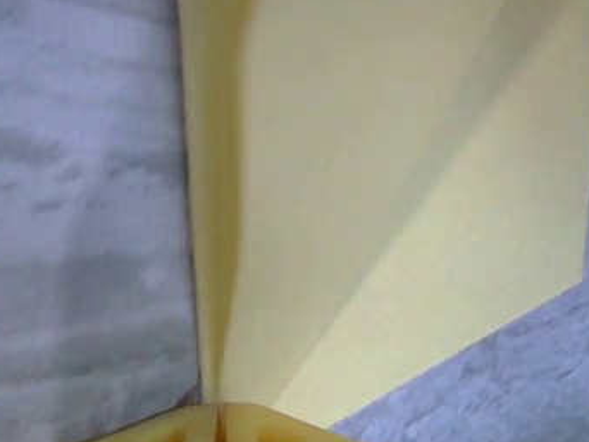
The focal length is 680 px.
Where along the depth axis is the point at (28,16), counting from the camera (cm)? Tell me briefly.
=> That's 6.2 cm.
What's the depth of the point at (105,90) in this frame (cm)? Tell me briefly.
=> Maybe 7.0 cm.
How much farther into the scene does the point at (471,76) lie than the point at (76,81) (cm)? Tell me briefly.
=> The point at (471,76) is farther by 4.5 cm.
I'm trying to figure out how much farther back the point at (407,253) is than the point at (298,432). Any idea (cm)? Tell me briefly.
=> Something like 3.1 cm.
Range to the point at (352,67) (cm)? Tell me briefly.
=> I'd estimate 9.3 cm.
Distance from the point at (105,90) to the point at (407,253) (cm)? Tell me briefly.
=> approx 6.1 cm
